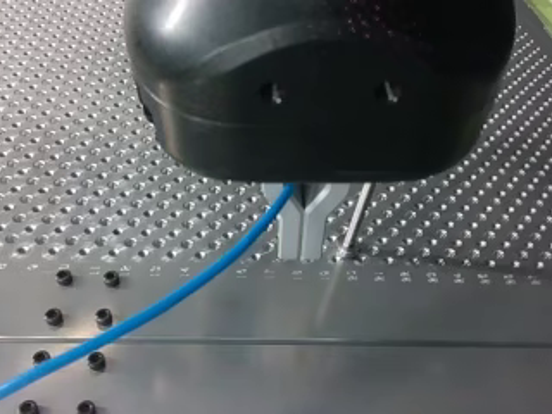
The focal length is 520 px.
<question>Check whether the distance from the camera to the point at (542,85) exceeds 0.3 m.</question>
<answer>yes</answer>
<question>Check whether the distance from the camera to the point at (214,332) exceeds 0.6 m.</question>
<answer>no</answer>
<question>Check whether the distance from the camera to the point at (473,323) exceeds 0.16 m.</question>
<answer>yes</answer>
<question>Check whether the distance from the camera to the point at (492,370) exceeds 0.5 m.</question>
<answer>no</answer>
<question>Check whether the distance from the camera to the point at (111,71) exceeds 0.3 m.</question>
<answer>yes</answer>
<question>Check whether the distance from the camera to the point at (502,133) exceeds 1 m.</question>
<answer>no</answer>
